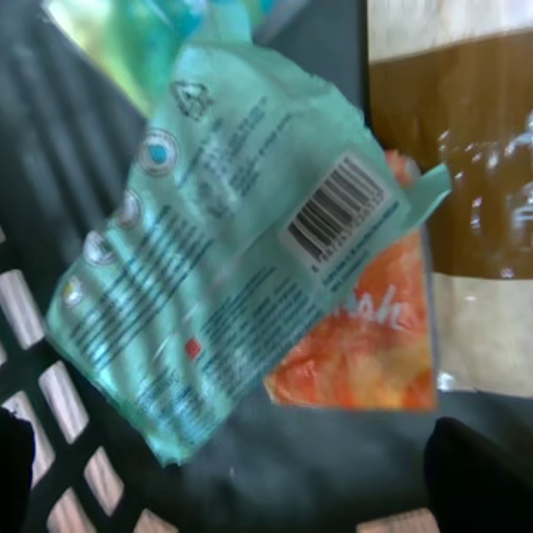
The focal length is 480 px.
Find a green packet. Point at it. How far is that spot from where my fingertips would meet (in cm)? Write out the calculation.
Where the fingertips would meet: pixel (219, 438), depth ≈ 9.5 cm
Green packet: pixel (267, 206), depth ≈ 12.5 cm
Forward = object depth - fingertip depth = 12.5 - 9.5 = 3.0 cm
Right of the fingertips ≈ 1.2 cm
Down from the fingertips ≈ -5.0 cm
Straight-line distance = sqrt(forward^2 + right^2 + down^2) = sqrt(3.0^2 + 1.2^2 + (-5.0)^2) = 6.0 cm
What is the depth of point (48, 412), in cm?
15.6
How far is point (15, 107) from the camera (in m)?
0.17
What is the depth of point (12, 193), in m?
0.17
